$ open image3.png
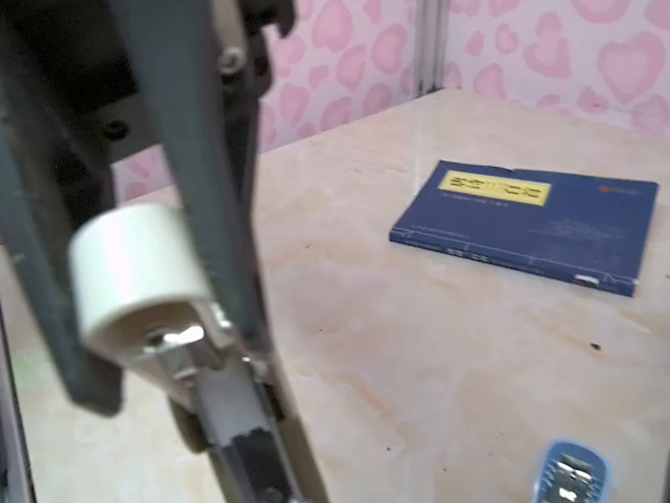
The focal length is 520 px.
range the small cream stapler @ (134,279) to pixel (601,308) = 418 mm.
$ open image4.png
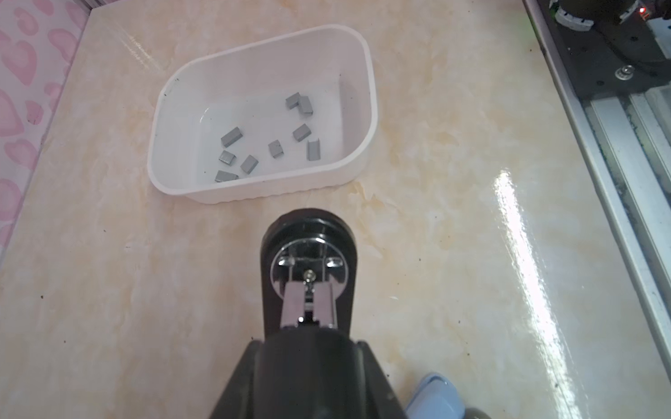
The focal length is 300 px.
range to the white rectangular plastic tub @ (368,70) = 285 mm.
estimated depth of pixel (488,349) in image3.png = 394 mm.
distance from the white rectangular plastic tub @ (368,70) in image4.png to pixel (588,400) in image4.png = 295 mm.
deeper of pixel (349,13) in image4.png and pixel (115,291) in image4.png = Pixel (349,13) in image4.png.
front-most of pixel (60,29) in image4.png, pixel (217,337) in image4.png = Pixel (217,337) in image4.png.
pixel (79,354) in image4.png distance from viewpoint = 324 mm.
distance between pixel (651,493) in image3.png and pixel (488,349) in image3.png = 114 mm.
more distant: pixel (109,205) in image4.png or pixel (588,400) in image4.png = Pixel (109,205) in image4.png.
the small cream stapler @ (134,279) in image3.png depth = 70 mm.
